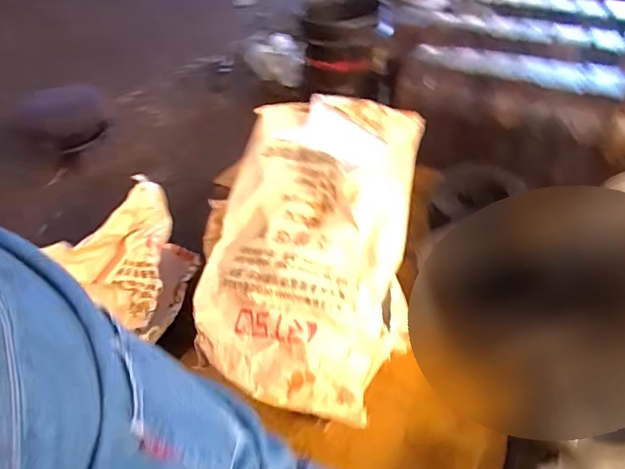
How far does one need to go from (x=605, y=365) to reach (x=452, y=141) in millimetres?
678

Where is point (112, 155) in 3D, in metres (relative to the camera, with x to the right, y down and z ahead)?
(-0.618, -0.245, 1.542)

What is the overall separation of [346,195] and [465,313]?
0.39 m

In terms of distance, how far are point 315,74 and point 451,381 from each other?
1.05 metres

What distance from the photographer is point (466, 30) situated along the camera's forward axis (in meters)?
1.44

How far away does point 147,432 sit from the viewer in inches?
9.04

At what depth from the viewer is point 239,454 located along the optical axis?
1.004ft

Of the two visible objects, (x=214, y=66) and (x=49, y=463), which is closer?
(x=49, y=463)

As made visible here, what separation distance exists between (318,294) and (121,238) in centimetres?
46.2

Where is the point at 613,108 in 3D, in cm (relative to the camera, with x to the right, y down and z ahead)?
(70.2, -29.3, 110.8)

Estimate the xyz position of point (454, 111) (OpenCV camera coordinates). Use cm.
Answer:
(37.7, -32.5, 127.8)

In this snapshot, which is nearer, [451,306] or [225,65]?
[451,306]

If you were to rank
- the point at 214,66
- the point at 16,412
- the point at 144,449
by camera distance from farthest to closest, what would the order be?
the point at 214,66
the point at 144,449
the point at 16,412

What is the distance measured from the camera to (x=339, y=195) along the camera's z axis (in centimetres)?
83.7

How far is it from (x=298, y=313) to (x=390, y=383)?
254 mm

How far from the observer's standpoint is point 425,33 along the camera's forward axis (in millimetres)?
1487

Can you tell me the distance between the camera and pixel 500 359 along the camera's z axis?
0.92 meters

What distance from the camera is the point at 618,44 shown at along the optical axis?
4.312ft

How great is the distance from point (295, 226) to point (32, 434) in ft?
2.25

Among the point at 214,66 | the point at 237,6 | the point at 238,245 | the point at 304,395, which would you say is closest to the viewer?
the point at 304,395

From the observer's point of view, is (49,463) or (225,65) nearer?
(49,463)

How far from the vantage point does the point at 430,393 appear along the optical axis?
3.010 feet

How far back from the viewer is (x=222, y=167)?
4.673 ft
